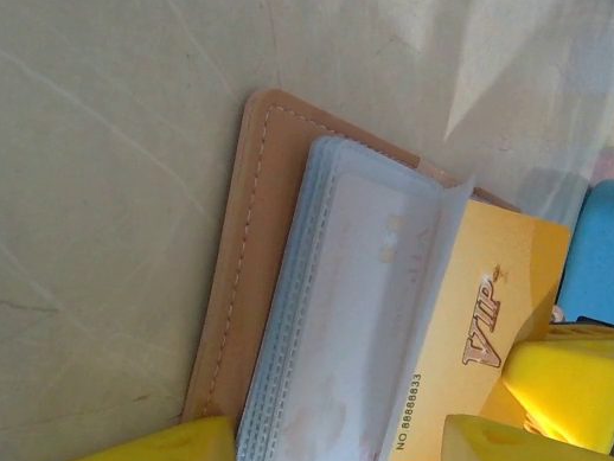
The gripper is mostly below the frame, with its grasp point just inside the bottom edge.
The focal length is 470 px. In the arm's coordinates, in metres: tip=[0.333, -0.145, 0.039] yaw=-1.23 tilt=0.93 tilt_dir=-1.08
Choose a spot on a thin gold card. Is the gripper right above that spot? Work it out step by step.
Thin gold card: pixel (483, 322)
Where the gripper would land: (301, 422)
Offset right in the image ≈ 0.072 m
Offset up in the image ≈ -0.002 m
Image right, in the arm's axes = (cos(yaw), sin(yaw)) = (cos(-1.23), sin(-1.23)) = (0.334, -0.942)
Image up, in the arm's axes = (-sin(yaw), cos(yaw)) = (0.942, 0.334)
Move = offset right * image right + offset up * image up = 0.072 * (0.334, -0.942) + (-0.002) * (0.942, 0.334) = (0.022, -0.068) m
Goal = tip + move = (0.333, -0.145) + (0.022, -0.068) = (0.355, -0.213) m
Distance to move = sqrt(0.022^2 + (-0.068)^2) = 0.071 m
Lined up (within 0.02 m)? 0.071 >= 0.02, so no
